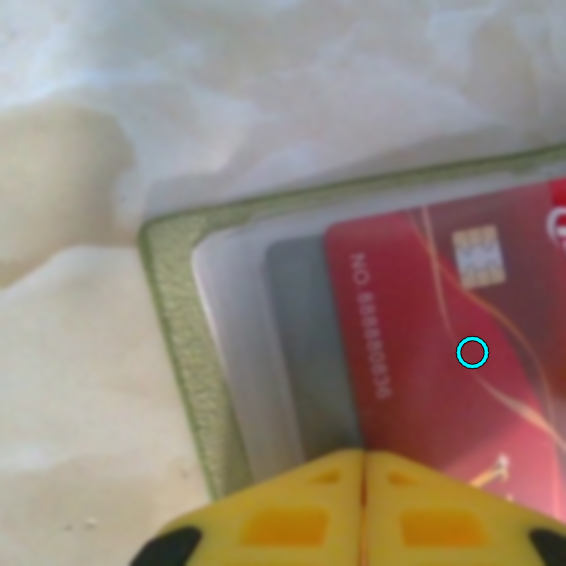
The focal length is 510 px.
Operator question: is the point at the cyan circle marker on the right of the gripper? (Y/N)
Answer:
Y
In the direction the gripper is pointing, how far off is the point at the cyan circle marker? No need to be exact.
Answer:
It's 7 mm.
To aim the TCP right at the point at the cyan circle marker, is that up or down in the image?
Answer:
Up, in its own frame.
